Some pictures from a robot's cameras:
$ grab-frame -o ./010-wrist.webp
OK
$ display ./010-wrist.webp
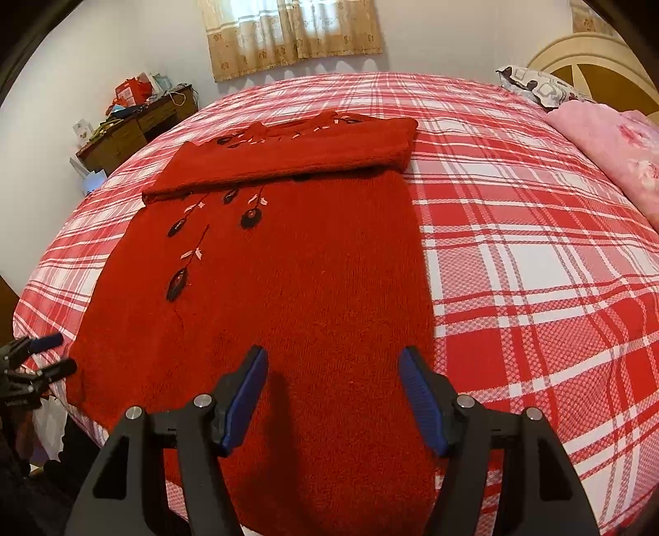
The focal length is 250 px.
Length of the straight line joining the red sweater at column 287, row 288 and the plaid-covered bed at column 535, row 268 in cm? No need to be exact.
Roughly 17 cm.
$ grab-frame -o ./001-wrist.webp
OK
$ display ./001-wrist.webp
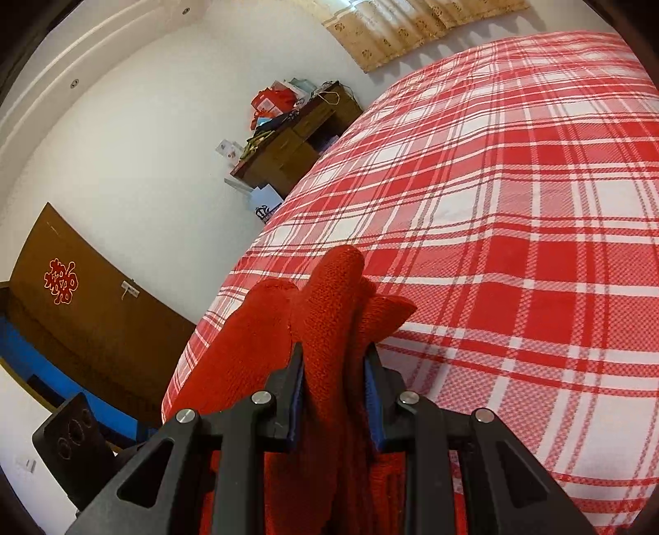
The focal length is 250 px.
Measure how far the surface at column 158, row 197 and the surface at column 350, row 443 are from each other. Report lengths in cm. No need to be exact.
Roughly 210 cm.
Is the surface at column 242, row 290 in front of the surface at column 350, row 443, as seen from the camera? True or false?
False.
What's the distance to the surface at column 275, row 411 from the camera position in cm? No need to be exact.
Roughly 7 cm.
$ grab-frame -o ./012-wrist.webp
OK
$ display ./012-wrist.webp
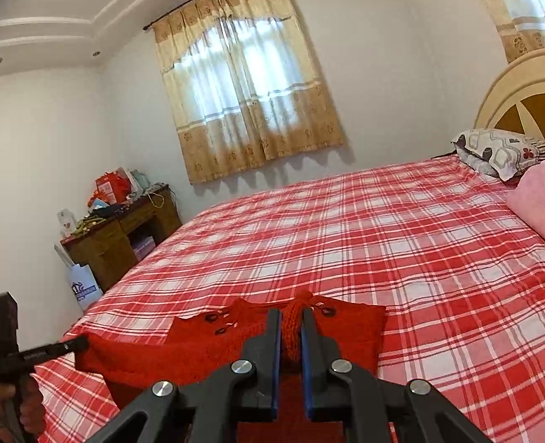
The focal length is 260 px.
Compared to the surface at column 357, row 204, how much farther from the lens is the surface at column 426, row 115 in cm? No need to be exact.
Roughly 86 cm.
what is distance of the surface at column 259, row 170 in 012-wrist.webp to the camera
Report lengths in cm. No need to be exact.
Roughly 232 cm.
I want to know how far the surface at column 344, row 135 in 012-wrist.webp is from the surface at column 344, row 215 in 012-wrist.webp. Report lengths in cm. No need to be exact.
Roughly 143 cm.
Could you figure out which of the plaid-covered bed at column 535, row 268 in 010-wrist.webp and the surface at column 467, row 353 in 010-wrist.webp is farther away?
The plaid-covered bed at column 535, row 268 in 010-wrist.webp.
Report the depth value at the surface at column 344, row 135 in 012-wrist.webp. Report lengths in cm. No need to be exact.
Roughly 200 cm.
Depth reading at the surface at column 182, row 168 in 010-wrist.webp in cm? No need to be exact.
Roughly 31 cm.
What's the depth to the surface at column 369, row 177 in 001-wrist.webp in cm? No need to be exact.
Roughly 36 cm.
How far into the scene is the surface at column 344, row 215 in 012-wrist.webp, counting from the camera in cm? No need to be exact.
Roughly 81 cm.
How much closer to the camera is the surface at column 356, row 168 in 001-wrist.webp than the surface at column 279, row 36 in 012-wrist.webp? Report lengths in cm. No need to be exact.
136 cm.
